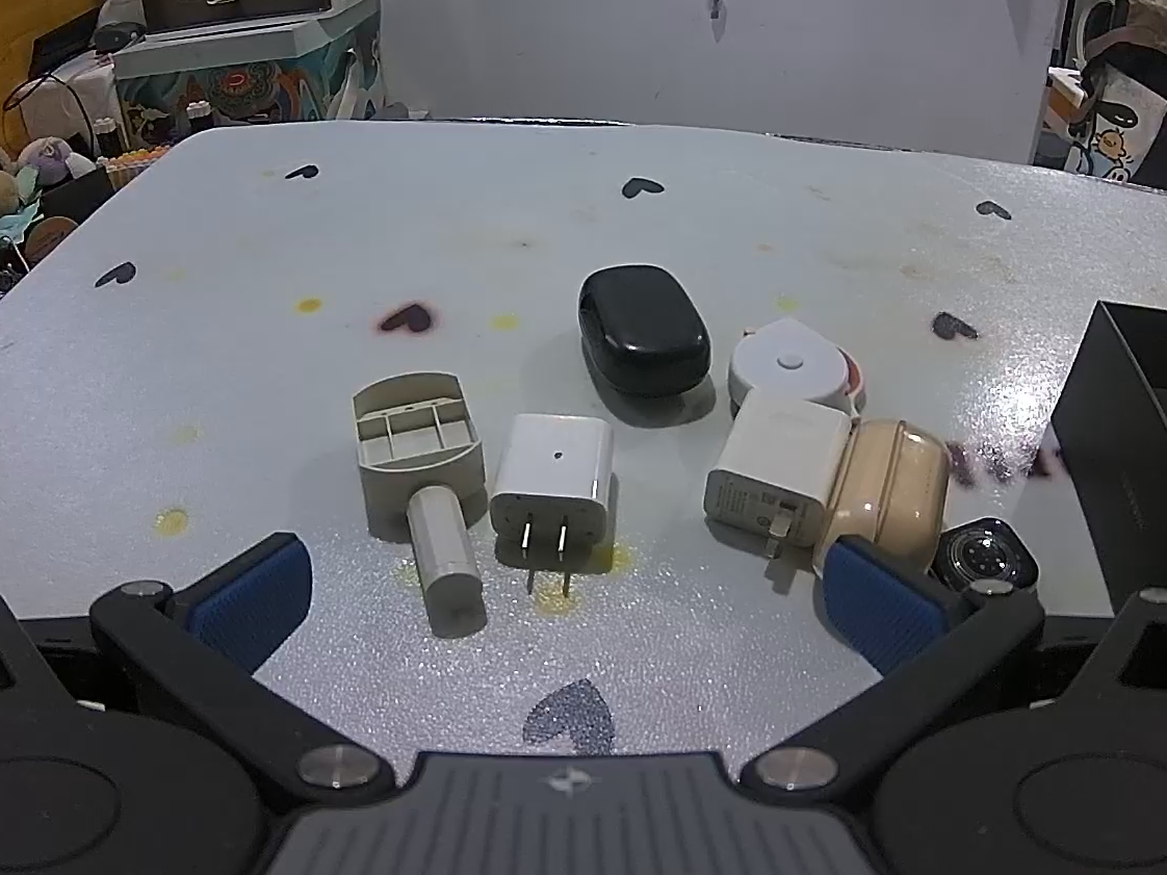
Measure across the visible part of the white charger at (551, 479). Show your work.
Real span ≈ 5.4 cm
Opposite edges: (547, 560), (555, 415)
Span in the image = √((555 − 547)² + (560 − 415)²) = 145 px
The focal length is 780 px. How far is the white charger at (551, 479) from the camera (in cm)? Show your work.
Distance from the camera = focal length × real span ÷ span in the image = 780 × 5.4 ÷ 145 = 29.0 cm
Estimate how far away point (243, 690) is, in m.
0.070
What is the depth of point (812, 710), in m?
0.222
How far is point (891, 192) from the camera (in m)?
0.507
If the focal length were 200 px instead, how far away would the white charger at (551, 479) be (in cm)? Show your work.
Distance from the camera = focal length × real span ÷ span in the image = 200 × 5.4 ÷ 145 = 7.4 cm
